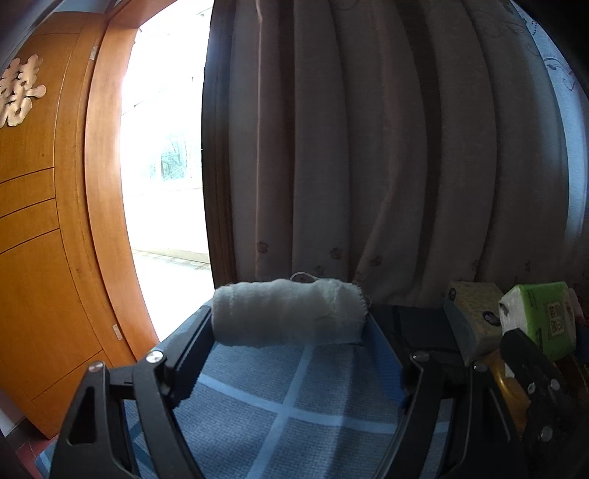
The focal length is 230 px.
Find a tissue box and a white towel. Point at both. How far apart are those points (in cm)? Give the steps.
Tissue box: at (471, 305), depth ~ 20.0 cm
White towel: at (279, 311), depth ~ 10.2 cm
Gap in the image plane ~ 22.8 cm
Depth gap = 20.0 - 10.2 = 9.8 cm
Distance = sqrt(gap in the image plane**2 + depth gap**2) = sqrt(22.8**2 + 9.8**2) = 24.8 cm
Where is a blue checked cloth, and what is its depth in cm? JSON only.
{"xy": [281, 411], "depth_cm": 15.8}
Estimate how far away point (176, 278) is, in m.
2.094
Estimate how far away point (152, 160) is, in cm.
245.7
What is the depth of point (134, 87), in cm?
194.2
